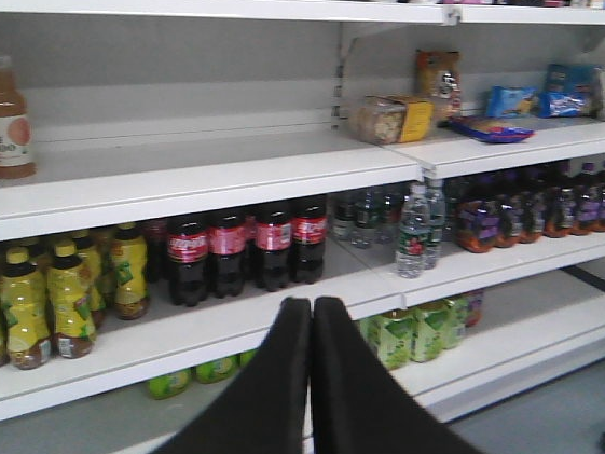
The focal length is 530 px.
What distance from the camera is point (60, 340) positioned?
91.3cm

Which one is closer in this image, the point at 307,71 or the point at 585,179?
the point at 307,71

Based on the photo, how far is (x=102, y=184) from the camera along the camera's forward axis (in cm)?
88.1

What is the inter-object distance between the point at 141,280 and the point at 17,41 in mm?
488

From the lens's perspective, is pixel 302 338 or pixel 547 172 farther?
pixel 547 172

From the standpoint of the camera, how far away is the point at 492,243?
136.9 centimetres

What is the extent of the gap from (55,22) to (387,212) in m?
0.848

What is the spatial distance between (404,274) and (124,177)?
2.157 ft

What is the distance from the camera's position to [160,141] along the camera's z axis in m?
1.129

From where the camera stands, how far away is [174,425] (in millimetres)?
1143

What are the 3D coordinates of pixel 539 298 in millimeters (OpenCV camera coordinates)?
(740, 222, 1673)

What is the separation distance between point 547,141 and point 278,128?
25.10 inches

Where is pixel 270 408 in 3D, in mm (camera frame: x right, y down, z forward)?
(-4, 25, 75)

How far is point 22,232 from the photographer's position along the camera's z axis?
75.1 cm

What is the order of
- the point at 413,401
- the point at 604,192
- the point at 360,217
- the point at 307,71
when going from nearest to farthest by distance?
the point at 413,401 < the point at 307,71 < the point at 360,217 < the point at 604,192

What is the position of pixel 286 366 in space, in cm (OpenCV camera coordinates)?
(-0.3, 2.2, 8.8)

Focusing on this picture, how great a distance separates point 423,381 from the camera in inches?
51.09

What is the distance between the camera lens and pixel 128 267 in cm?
99.7

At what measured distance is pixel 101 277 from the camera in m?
1.001

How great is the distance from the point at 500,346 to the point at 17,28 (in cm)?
132.6

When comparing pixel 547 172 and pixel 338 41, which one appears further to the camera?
pixel 547 172

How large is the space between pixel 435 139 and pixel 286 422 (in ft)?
4.037

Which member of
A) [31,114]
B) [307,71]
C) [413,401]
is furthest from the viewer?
[307,71]
